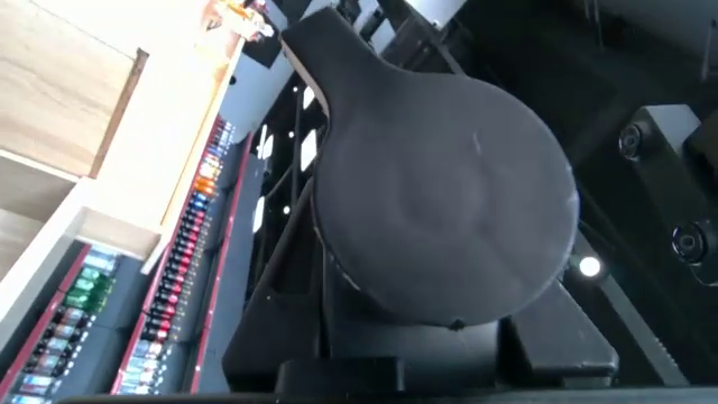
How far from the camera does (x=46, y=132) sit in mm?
667

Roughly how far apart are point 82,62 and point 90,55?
0.065 ft

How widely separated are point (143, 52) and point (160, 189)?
1.406 feet

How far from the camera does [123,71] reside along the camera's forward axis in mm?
615

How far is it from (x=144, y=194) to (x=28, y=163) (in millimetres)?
254

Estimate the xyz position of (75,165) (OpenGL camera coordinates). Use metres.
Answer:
(-0.561, 0.068, -0.714)

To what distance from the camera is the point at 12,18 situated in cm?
54.5

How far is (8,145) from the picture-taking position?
2.186ft

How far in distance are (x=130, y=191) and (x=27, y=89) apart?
0.341 meters

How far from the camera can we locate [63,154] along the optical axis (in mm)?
701

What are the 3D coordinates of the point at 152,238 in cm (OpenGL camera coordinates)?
(-50.9, -9.5, -89.1)

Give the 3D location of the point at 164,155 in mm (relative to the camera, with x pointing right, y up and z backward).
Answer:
(-521, 120, -972)

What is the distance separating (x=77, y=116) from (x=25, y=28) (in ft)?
0.488

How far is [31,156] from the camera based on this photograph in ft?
2.262

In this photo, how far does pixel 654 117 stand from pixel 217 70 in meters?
1.168

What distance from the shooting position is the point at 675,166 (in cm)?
18.4

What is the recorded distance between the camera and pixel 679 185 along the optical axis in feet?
0.598

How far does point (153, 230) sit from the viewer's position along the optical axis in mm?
868
